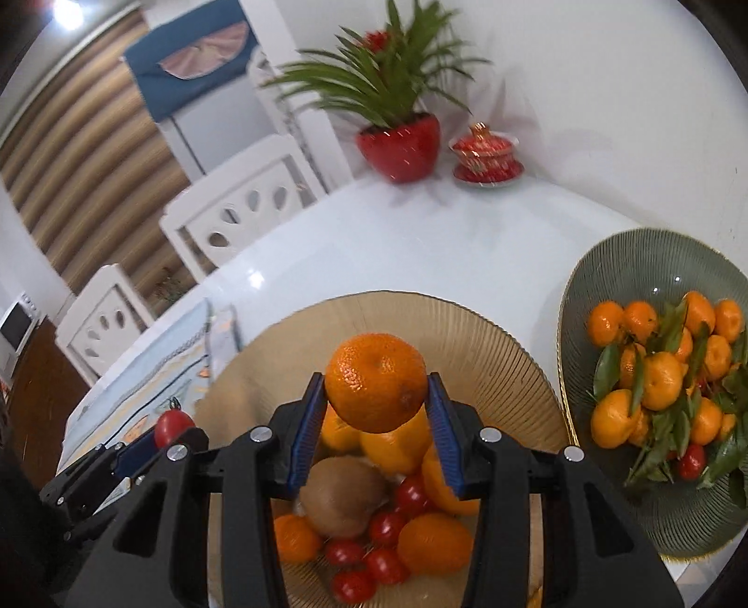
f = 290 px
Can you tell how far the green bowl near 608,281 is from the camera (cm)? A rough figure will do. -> 18 centimetres
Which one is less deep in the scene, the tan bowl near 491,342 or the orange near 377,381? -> the orange
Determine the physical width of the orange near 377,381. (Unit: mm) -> 39 millimetres
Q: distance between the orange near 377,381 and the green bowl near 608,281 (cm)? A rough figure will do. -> 21 centimetres
